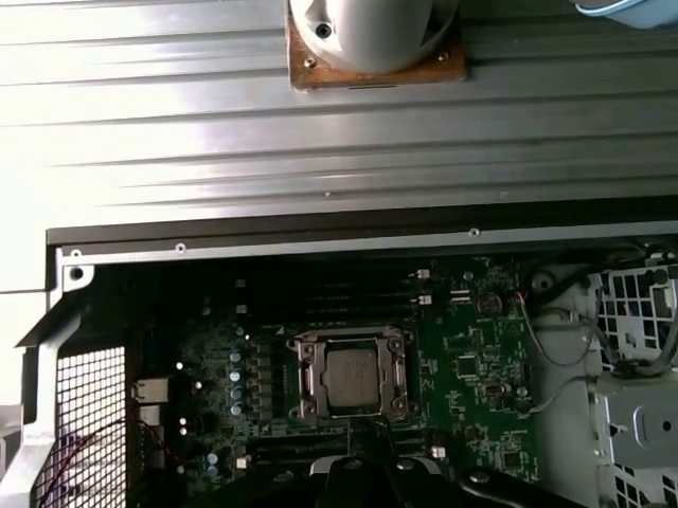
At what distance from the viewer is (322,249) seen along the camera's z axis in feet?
0.639

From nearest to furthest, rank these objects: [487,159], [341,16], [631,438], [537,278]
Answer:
[631,438] → [341,16] → [537,278] → [487,159]

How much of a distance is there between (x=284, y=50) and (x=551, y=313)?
1.111 feet

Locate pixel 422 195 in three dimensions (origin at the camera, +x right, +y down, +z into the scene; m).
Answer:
(0.074, -0.057, 0.377)

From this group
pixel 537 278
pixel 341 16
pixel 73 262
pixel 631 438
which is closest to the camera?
pixel 73 262

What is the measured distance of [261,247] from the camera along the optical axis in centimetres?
19.5

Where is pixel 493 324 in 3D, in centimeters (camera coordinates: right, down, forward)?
(12.5, 5.3, 33.9)

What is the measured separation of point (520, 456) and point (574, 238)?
0.213m

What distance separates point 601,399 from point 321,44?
0.341 m

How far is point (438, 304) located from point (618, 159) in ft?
0.722

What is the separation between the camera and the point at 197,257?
19.5 centimetres

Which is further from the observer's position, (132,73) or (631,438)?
(132,73)

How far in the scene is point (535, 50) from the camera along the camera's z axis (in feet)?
1.276

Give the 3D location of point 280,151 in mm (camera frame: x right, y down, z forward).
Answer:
(-54, -98, 381)

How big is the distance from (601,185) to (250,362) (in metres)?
0.345

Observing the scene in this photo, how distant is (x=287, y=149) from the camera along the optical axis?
381 millimetres

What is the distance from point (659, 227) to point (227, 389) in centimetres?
30.1

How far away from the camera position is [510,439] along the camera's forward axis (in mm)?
329

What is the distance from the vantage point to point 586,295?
1.167ft

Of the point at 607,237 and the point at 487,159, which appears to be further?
the point at 487,159

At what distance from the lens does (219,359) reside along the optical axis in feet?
1.099

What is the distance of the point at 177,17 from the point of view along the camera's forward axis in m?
0.395

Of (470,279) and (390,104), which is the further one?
(390,104)
